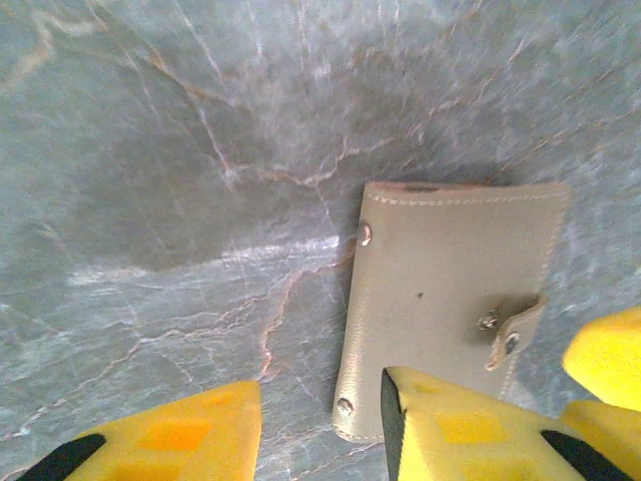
(1) How far does the point at (111, 341) sit from the point at (387, 246) (millimetres)? Answer in JSON.
Solution: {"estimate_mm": 93}
(2) Give an estimate of the distance between the point at (196, 410) and the point at (77, 45). Report lengths in millimetres. Answer in JSON.
Solution: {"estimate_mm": 87}
(3) Give the depth of the point at (111, 341) relative to the camera. Report lengths in millimetres. Answer in JSON.
Solution: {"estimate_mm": 125}
(4) At what distance from the camera does the point at (283, 155) appear (millimetres)? Answer in JSON.
Solution: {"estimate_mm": 119}
(5) Is the point at (425, 299) less than 80 mm out from the lens? Answer in JSON.
Solution: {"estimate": false}
(6) What's the depth of the point at (582, 79) in this frame (millimetres)? Answer in JSON.
Solution: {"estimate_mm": 141}
(7) Assess if the point at (387, 246) is at a larger distance from the camera than the point at (196, 410). Answer in JSON.
Solution: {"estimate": true}
